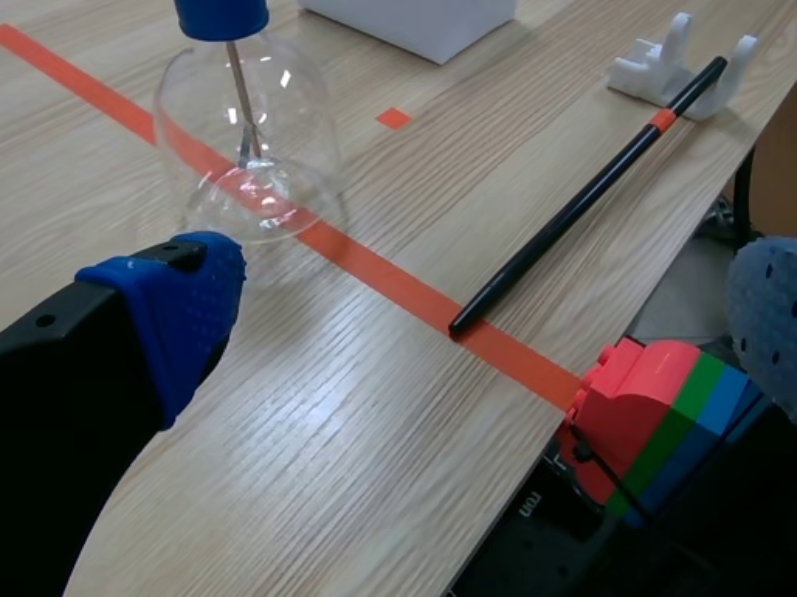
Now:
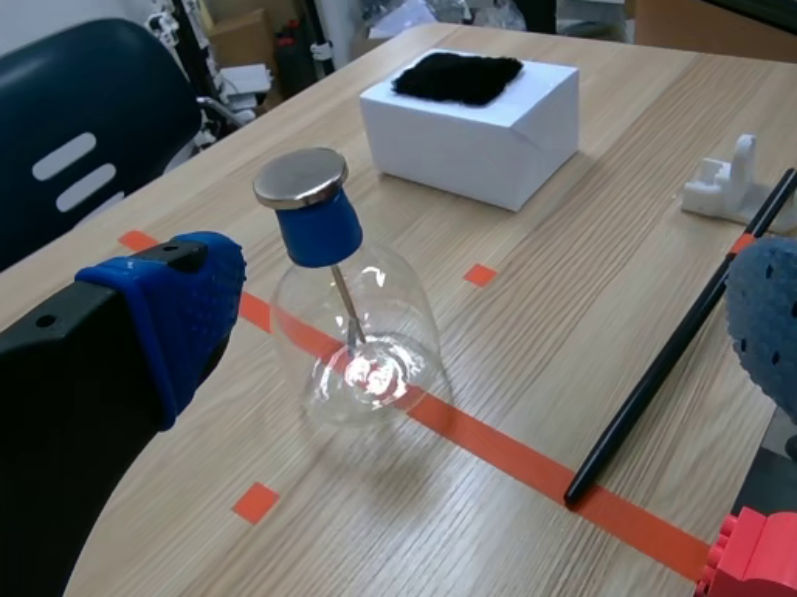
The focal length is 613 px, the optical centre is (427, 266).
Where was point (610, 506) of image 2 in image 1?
[493, 340]
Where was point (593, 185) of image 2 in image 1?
[523, 52]
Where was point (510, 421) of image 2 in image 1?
[405, 255]
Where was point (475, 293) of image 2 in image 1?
[386, 135]
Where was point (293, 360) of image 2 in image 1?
[175, 154]
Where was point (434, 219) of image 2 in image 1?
[354, 60]
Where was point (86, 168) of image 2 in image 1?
out of view
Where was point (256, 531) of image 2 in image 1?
hidden
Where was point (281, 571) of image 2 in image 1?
hidden
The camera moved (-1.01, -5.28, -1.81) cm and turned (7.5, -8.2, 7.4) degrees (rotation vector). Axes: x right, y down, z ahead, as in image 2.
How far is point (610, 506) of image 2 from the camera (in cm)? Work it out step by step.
In image 1: (493, 340)
Lens distortion: small
Without the rotation = (493, 340) rotated by (-7.5, 8.2, -7.4) degrees = (601, 411)
Disparity in y = 411 - 506 = -95 px
Pixels from centre = 411 - 266 = 145 px
Depth = (focal length × move down - pixels from centre × move ahead) / disparity = (613 × (-5.28) - 145 × (-1.81)) / (-95) = (-3236.64 - (-262.45)) / (-95) = -2974.19 / (-95) = 31.3 cm
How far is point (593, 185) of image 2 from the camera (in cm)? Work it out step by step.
In image 1: (523, 52)
Lens distortion: small
Without the rotation = (523, 52) rotated by (-7.5, 8.2, -7.4) degrees = (587, 118)
Disparity in y = 118 - 185 = -67 px
Pixels from centre = 118 - 266 = -148 px
Depth = (focal length × move down - pixels from centre × move ahead) / disparity = (613 × (-5.28) - (-148) × (-1.81)) / (-67) = (-3236.64 - 267.88) / (-67) = -3504.52 / (-67) = 52.3 cm
